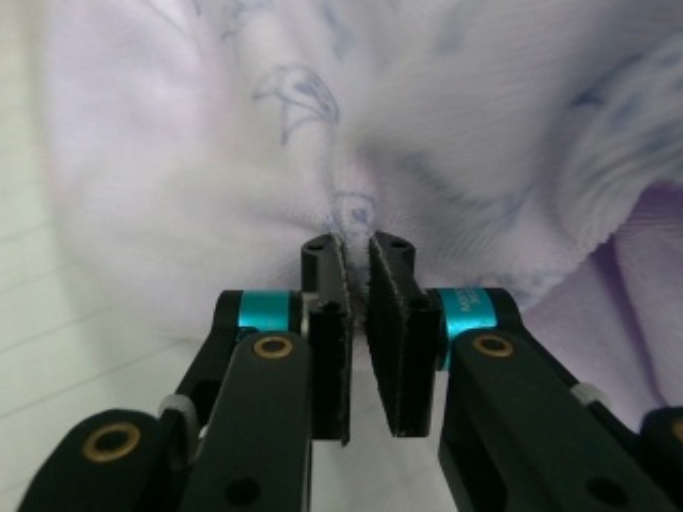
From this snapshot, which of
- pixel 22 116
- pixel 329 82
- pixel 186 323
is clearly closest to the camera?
pixel 186 323

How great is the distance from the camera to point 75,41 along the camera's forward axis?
0.163 metres

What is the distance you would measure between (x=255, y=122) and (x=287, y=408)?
113 mm

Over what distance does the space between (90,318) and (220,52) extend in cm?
10.4

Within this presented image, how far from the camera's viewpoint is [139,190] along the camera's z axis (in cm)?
14.7

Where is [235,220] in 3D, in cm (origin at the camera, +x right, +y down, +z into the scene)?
(-3.1, -1.0, 13.5)

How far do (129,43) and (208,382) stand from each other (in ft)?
0.494

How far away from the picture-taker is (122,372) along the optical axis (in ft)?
0.413

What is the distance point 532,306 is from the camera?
0.424 ft

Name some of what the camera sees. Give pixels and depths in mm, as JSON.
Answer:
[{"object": "towel", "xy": [205, 161], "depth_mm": 153}]

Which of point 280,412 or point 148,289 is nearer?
point 280,412

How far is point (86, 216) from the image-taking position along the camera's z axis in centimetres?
14.1

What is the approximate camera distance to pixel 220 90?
16.4 centimetres

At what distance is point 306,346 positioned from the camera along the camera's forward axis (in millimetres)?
69

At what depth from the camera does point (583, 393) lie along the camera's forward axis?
67mm

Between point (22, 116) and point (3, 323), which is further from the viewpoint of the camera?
point (22, 116)

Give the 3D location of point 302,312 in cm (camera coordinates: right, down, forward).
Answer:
(-0.7, 1.0, 8.4)

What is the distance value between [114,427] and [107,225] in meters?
0.098
